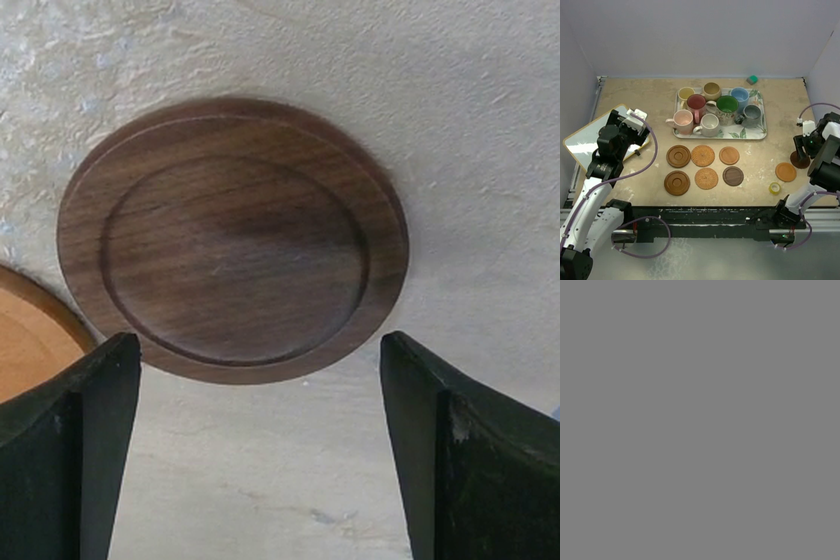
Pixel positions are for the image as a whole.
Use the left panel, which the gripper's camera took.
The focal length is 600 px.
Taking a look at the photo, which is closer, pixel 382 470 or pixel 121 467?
pixel 121 467

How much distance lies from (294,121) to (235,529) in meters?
0.194

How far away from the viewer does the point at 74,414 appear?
0.098 m

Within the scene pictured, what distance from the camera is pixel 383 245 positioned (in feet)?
0.482

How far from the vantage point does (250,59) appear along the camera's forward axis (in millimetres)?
125

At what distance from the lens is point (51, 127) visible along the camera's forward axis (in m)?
0.135

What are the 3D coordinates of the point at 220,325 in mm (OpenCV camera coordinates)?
(-17, 13, 167)

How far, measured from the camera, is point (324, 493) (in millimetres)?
237

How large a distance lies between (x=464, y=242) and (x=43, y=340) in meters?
0.121

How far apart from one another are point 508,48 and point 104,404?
10.9 cm

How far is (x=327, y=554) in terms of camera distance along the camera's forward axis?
0.895 ft

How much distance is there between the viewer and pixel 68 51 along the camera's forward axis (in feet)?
0.404

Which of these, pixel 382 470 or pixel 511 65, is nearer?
pixel 511 65

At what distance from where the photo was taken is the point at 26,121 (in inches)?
5.25

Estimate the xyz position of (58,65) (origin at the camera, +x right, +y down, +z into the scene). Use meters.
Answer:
(-0.048, -0.046, 0.125)

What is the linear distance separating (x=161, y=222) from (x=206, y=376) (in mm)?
57

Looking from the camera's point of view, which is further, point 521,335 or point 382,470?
point 382,470

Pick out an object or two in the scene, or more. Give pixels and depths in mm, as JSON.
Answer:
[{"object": "dark coaster", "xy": [232, 233], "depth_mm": 146}]
